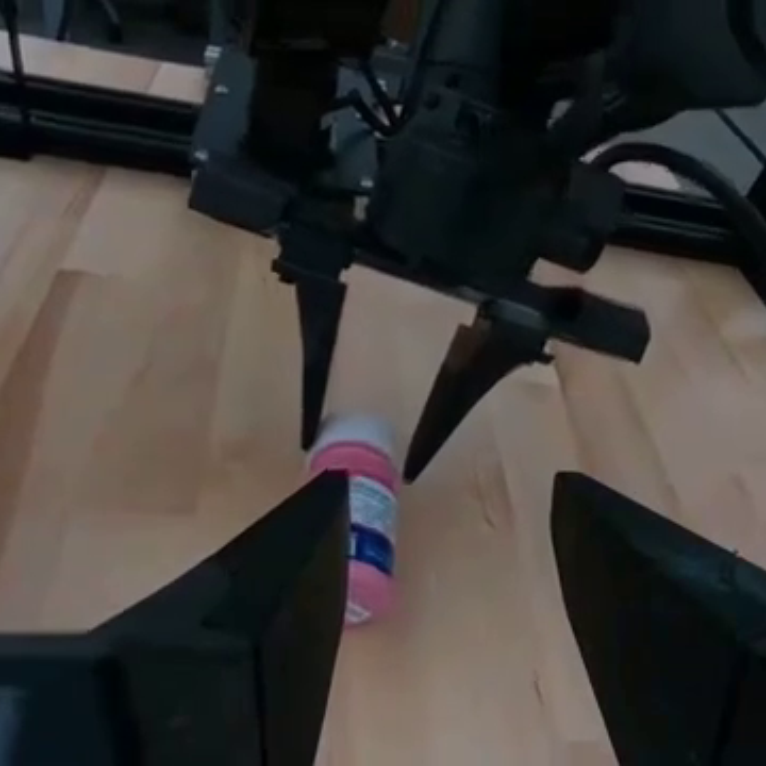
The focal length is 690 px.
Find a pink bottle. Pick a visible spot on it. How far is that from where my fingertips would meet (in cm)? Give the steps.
Where the fingertips would meet: pixel (464, 509), depth ≈ 11.0 cm
Pink bottle: pixel (356, 447), depth ≈ 27.5 cm
Forward = object depth - fingertip depth = 27.5 - 11.0 = 16.5 cm
Right of the fingertips ≈ -2.8 cm
Down from the fingertips ≈ 0.4 cm
Total distance = √(forward² + right² + down²) = √(16.5² + (-2.8)² + 0.4²) = 16.7 cm
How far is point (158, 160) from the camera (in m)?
0.453
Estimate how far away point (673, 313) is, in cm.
47.4
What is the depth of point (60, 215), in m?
0.402
